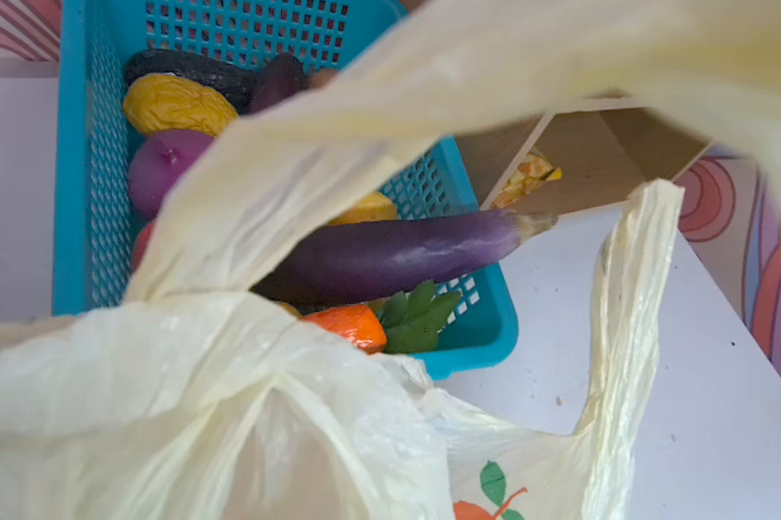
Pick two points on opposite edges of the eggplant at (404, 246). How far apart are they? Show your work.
True size ≈ 4.4 cm
Edge pixels: (401, 220), (409, 290)
Size in the image = √((409 - 401)² + (290 - 220)²) = 70 px
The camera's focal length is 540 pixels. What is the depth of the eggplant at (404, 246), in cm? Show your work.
Depth = focal length × true size / size in the image = 540 × 4.4 / 70 = 33.9 cm
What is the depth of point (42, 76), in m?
0.45
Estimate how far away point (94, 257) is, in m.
0.29
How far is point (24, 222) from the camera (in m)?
0.38
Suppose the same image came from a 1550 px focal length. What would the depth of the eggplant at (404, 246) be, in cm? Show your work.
Depth = focal length × true size / size in the image = 1550 × 4.4 / 70 = 97.4 cm
